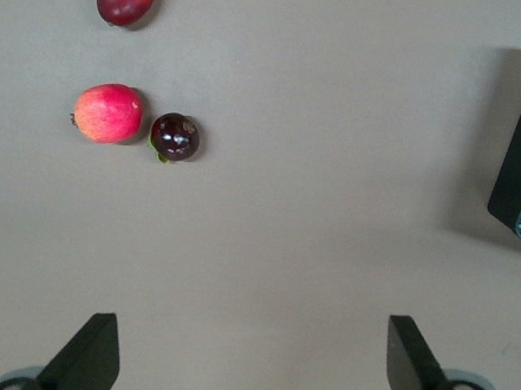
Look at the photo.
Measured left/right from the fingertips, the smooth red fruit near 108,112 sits 19.7 centimeters to the left.
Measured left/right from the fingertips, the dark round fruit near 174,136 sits 12.2 centimeters to the left.
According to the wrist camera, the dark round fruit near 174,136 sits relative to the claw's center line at 6.3 centimeters up.
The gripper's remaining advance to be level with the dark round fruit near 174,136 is 40.3 centimeters.
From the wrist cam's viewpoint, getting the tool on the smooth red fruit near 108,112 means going up.
